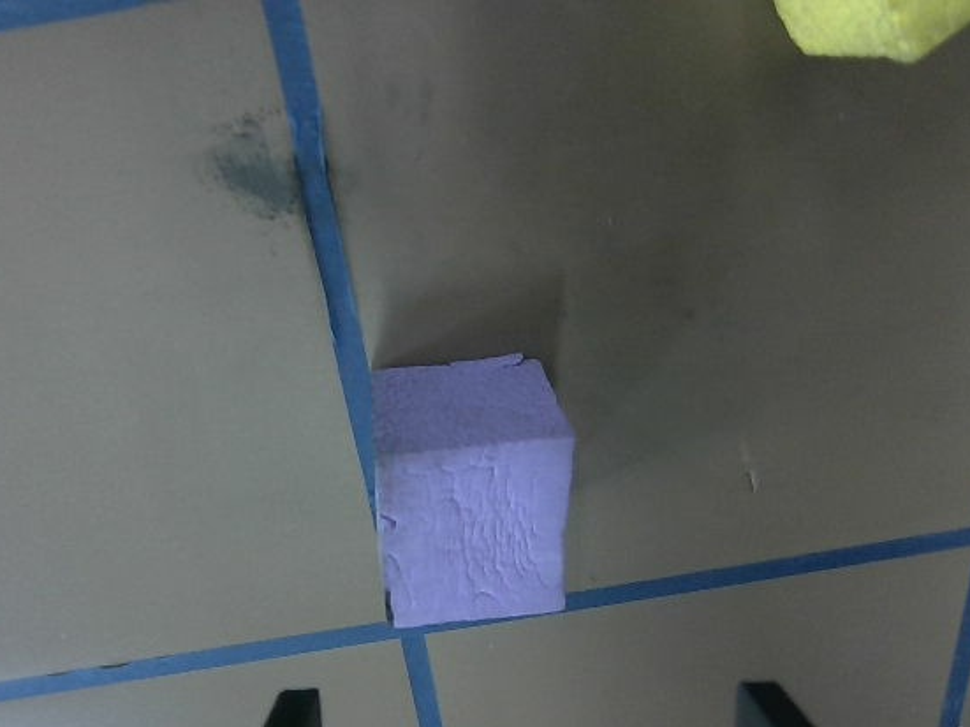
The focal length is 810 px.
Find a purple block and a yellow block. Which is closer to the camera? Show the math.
Purple block: pixel (474, 435), depth ≈ 23.3 cm
Yellow block: pixel (900, 30), depth ≈ 18.6 cm
Compare the depths: 18.6 < 23.3
Answer: yellow block
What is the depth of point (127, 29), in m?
0.226
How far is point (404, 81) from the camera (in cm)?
23.7
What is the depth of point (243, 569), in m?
0.309
